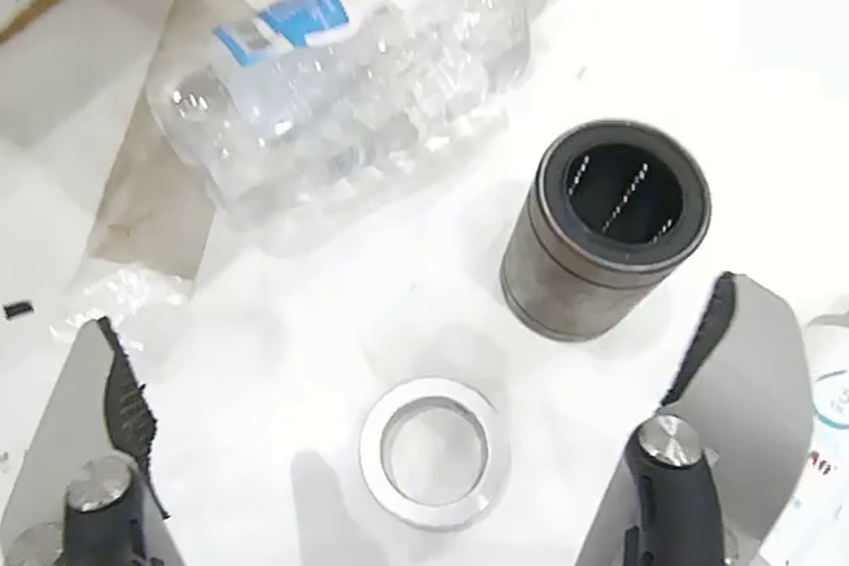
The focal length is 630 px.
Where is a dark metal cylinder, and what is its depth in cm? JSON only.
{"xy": [617, 210], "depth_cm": 20.7}
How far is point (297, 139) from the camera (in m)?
0.230
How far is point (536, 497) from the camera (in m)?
0.221
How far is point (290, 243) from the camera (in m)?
0.252
